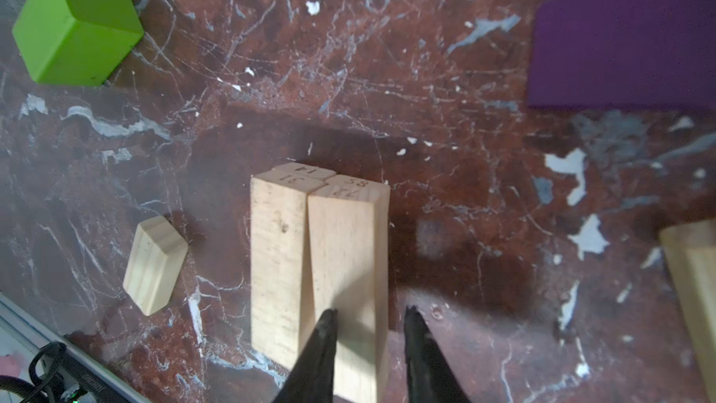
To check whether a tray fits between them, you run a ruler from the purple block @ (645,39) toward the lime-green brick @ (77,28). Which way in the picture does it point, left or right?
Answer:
Left.
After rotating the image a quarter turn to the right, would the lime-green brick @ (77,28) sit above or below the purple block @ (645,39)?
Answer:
Above.
